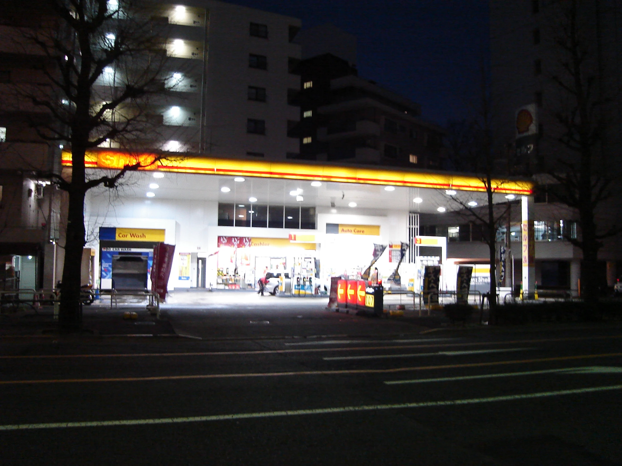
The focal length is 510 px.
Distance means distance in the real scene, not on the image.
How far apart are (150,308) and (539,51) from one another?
41.4 metres

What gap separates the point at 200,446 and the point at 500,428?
11.3 ft

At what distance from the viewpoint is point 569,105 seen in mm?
31609

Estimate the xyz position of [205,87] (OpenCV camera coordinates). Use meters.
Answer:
(-8.10, -11.26, 39.38)

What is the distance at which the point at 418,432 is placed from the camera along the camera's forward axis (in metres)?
5.80

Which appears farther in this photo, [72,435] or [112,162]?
[112,162]

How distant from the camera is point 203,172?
73.2 feet

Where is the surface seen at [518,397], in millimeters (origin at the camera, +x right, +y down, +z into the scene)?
(3046, 2416, 7496)

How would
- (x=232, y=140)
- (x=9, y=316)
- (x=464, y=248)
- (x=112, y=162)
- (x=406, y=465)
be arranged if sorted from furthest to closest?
1. (x=464, y=248)
2. (x=232, y=140)
3. (x=112, y=162)
4. (x=9, y=316)
5. (x=406, y=465)

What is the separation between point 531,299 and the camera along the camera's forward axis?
2314 centimetres

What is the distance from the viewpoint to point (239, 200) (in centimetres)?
3250

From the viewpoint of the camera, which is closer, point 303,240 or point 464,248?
point 303,240

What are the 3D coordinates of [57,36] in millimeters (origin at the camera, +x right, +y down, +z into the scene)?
(-7988, -6216, 16125)

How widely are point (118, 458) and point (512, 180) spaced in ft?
72.3

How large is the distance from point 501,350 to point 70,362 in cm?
962

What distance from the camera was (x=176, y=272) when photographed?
32188 mm

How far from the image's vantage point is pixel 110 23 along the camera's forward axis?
14516 millimetres

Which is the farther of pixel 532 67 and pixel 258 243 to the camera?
pixel 532 67

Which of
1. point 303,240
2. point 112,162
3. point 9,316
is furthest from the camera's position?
point 303,240

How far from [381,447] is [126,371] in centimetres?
541

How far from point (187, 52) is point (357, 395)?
121 ft

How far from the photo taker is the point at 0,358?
10.0 m

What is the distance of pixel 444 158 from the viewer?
5947cm
